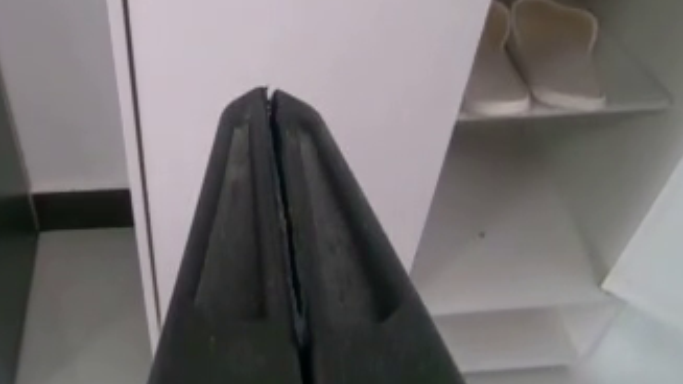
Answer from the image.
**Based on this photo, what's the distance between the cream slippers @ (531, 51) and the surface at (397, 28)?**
approximately 11 inches

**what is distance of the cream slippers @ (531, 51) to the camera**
approximately 29 inches

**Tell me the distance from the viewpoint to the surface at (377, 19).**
approximately 19 inches

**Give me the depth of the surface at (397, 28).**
approximately 20 inches

